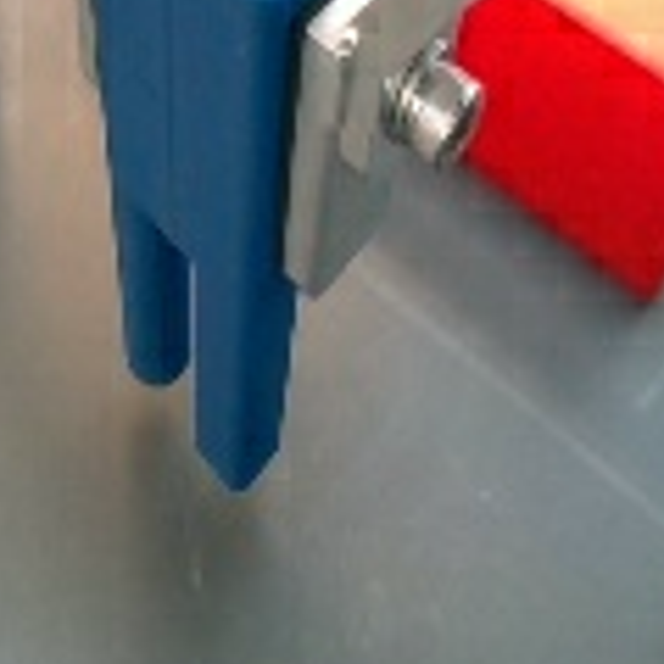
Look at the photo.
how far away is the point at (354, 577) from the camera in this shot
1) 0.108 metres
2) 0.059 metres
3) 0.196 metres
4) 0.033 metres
3
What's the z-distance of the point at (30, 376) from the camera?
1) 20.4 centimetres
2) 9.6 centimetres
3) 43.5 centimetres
1
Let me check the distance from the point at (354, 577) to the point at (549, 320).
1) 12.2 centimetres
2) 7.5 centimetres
2
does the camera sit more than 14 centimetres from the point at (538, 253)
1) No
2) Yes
2
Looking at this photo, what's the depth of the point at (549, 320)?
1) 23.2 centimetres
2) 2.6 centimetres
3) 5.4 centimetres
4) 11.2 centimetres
1
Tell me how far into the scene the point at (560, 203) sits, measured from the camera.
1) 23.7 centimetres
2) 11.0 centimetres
1
